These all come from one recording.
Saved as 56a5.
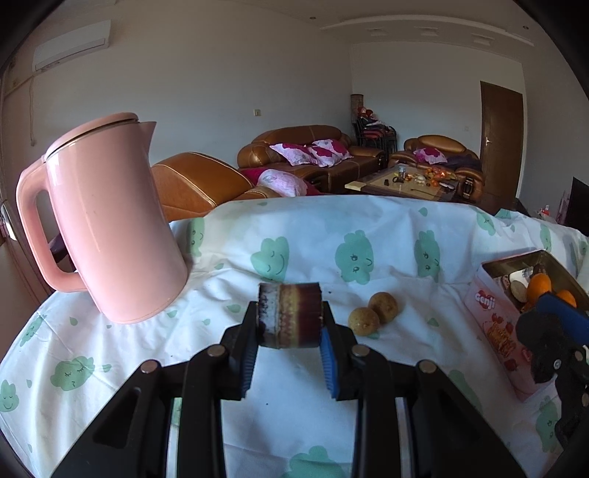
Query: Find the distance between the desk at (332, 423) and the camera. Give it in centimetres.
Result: 11.3 cm.
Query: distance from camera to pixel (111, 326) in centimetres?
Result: Maybe 19.5 cm.
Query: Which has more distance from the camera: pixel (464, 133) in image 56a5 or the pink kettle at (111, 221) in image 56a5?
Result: That would be pixel (464, 133) in image 56a5.
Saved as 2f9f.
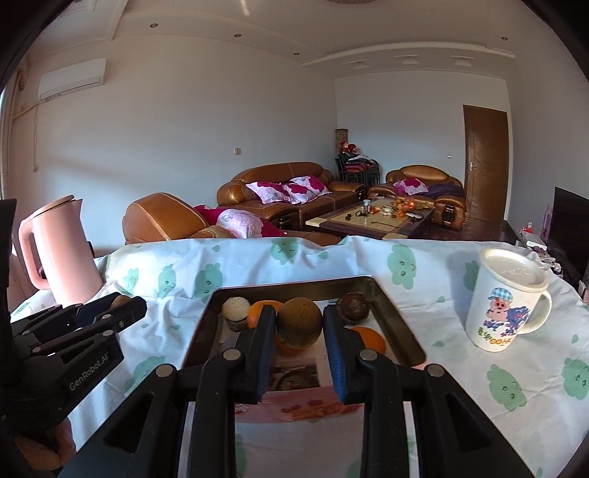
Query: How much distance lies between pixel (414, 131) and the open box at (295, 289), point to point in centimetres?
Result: 436.1 cm
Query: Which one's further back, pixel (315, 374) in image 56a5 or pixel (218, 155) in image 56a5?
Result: Pixel (218, 155) in image 56a5 is the farther one.
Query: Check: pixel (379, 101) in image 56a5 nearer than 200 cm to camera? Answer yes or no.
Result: no
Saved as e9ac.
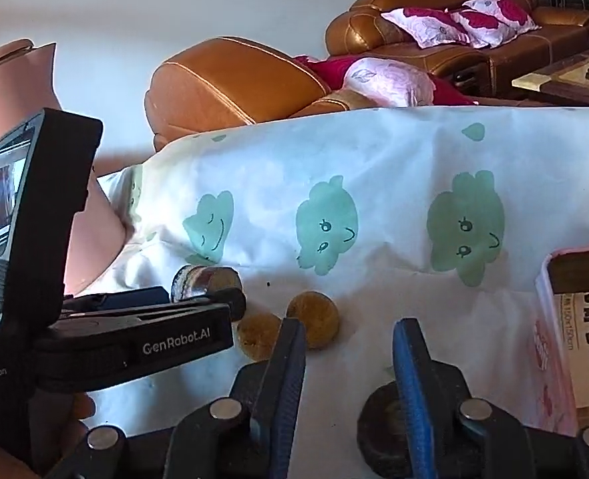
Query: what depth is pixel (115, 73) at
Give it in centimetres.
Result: That's 196.2 cm.
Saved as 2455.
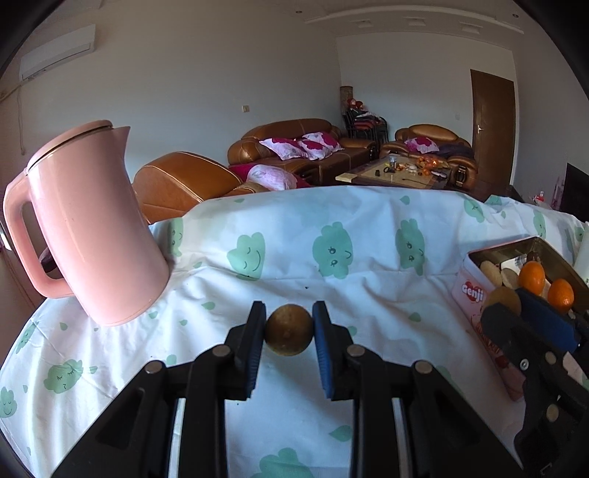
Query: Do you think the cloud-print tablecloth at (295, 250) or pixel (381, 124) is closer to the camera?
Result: That's the cloud-print tablecloth at (295, 250).
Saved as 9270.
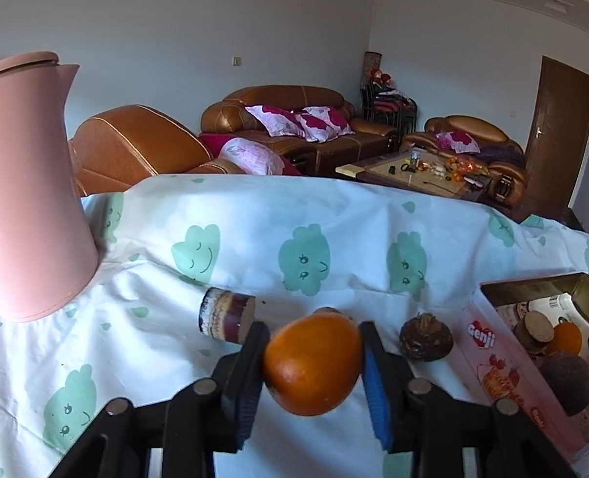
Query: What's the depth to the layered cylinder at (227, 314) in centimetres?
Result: I'd say 17.9 cm.
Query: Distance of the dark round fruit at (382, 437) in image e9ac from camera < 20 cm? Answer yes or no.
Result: yes
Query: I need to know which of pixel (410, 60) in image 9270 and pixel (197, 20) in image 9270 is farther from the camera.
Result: Pixel (410, 60) in image 9270 is the farther one.
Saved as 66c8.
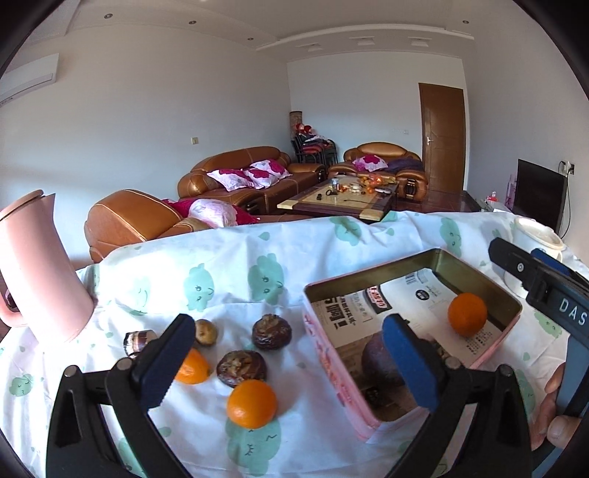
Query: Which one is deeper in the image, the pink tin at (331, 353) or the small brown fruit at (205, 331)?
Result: Looks like the small brown fruit.
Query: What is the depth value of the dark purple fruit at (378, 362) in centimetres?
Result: Maybe 14.0 cm.
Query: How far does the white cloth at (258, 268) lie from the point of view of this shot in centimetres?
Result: The camera is 27.3 cm from the white cloth at (258, 268).
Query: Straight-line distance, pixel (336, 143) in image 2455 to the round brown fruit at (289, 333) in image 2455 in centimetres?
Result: That's roughly 323.8 cm.
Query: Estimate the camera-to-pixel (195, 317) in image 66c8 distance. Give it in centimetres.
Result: About 24.5 cm from the camera.
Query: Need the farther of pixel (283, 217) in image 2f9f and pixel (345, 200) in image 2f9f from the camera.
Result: I think pixel (345, 200) in image 2f9f.
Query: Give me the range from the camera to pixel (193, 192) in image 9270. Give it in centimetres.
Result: About 27.6 cm.
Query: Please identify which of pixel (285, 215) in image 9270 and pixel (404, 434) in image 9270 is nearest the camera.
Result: Pixel (404, 434) in image 9270, by the look of it.
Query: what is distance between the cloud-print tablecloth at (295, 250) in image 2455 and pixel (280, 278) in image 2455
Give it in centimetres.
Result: My estimate is 3.5 cm.
